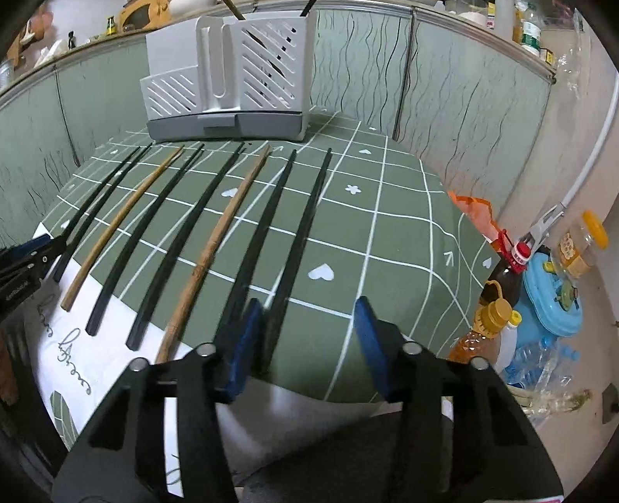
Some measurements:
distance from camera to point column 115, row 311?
4.6 inches
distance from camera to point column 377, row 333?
3.5 inches
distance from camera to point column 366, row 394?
4.1 inches
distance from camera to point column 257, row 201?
7.5 inches
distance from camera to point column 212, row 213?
7.1 inches
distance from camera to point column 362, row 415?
4.0 inches
